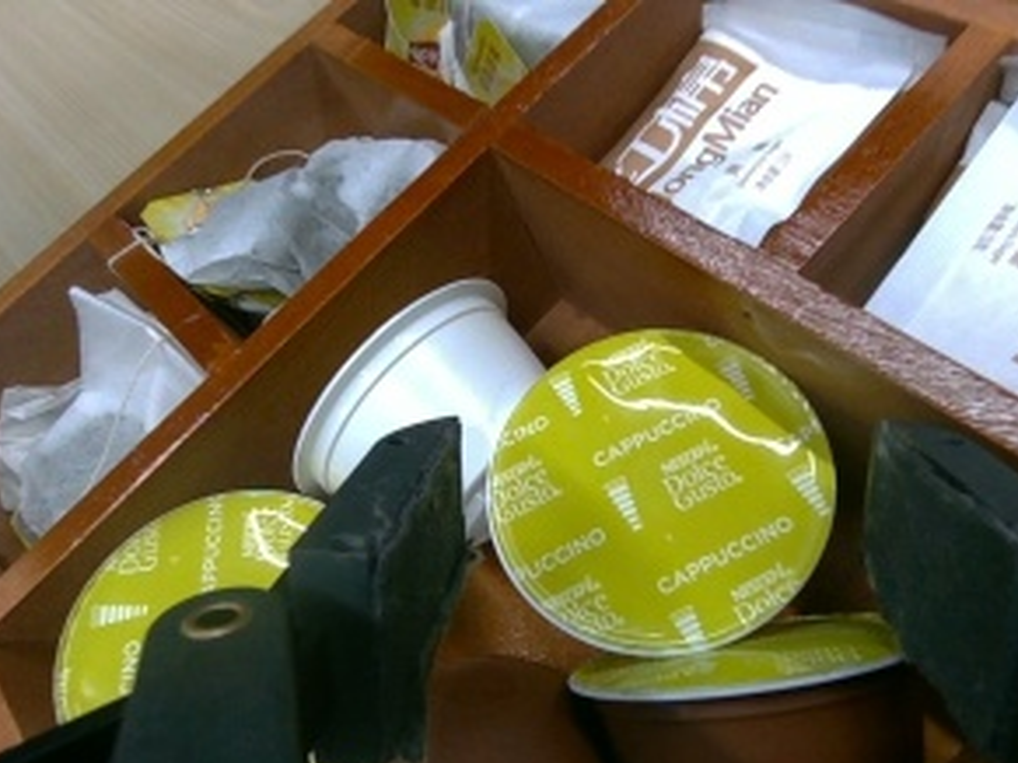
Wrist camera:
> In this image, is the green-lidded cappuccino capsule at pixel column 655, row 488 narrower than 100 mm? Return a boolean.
True
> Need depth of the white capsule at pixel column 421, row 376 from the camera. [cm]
12.3 cm.
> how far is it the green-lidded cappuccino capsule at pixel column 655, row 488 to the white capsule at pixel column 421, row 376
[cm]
4.2 cm.
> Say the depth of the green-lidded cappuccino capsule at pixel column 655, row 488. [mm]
116 mm.
